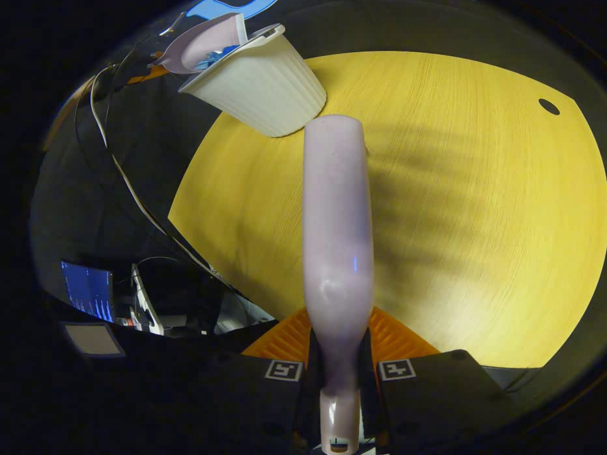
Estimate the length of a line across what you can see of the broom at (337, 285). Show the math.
Actual span ≈ 3.3 cm
Edge pixels: (304, 286), (374, 284)
Span in pixels = √((374 - 304)² + (286 - 284)²) = 70 px
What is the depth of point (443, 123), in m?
0.23
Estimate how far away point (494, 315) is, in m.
0.18
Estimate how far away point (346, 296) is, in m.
0.09
